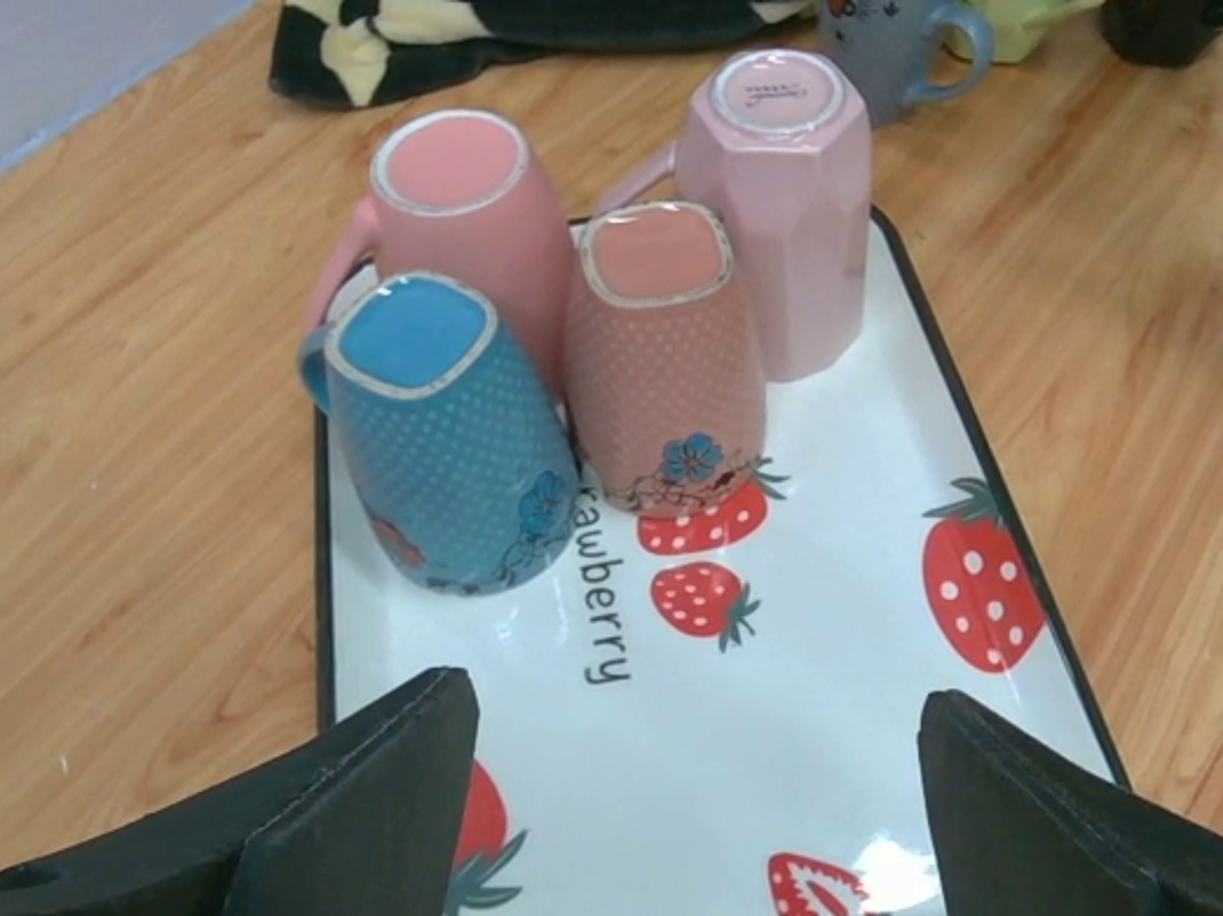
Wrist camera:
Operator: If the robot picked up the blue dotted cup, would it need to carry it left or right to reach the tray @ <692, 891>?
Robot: right
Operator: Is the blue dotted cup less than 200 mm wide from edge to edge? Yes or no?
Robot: yes
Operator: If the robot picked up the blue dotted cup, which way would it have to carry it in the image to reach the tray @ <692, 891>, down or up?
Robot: down
